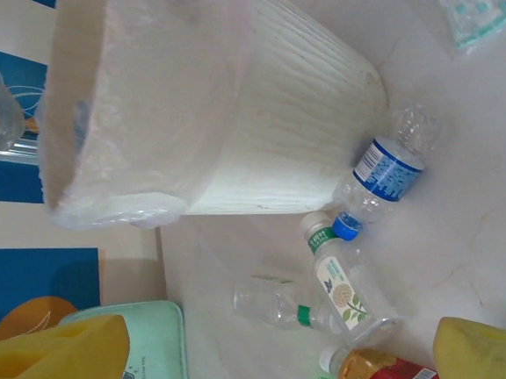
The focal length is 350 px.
The blue-capped bottle at pixel (390, 166): how long? 15.3 cm
Work out how far the blue-capped bottle at pixel (390, 166) is from the camera's viewpoint. 32.3 cm
Jaw opening for the blue-capped bottle at pixel (390, 166)? 5.4 cm
